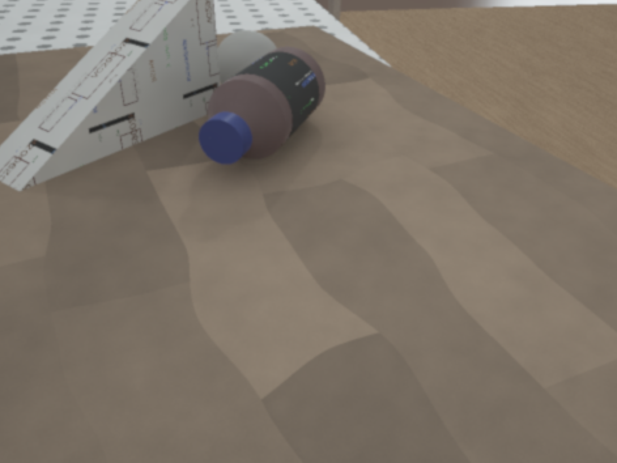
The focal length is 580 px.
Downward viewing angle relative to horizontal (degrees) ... 34
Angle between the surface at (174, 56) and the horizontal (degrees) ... 90
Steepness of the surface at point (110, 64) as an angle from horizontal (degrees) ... 32
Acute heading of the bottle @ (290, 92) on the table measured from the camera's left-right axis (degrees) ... 70
